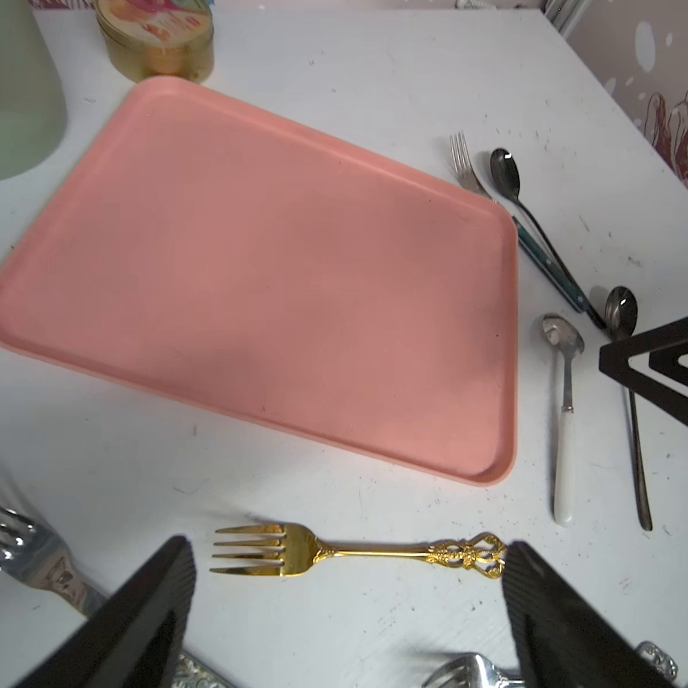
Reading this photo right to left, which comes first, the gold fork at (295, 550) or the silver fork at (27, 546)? the gold fork
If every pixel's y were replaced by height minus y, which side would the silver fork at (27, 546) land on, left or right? left
